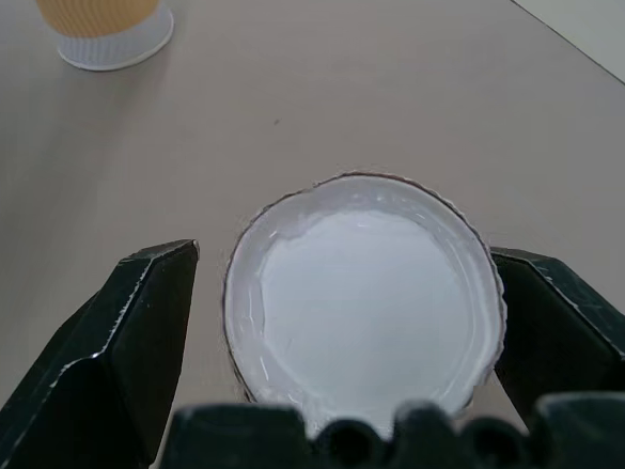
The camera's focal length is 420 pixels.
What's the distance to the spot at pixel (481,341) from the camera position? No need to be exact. 3 in.
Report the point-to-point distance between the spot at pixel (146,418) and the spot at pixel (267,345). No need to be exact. 1 in.
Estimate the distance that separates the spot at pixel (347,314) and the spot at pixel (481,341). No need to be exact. 1 in.
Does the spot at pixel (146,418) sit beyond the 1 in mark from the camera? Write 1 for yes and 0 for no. 1
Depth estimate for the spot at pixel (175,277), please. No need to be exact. 3 in.
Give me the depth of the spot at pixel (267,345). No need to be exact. 3 in.
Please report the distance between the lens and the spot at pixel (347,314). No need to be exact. 3 in.
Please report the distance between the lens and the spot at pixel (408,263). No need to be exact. 3 in.
